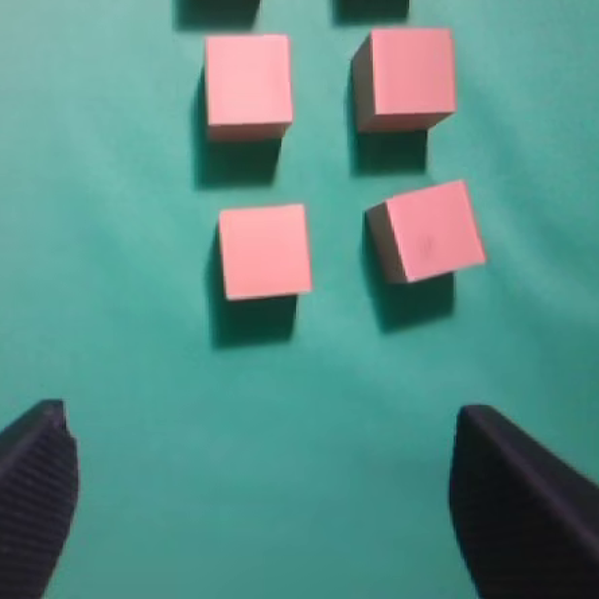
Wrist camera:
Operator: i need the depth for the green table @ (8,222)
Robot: 24.8 cm
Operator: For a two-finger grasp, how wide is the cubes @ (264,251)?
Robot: 3.1 cm
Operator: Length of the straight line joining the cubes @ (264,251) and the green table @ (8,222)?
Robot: 9.8 cm
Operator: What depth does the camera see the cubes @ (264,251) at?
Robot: 22.9 cm
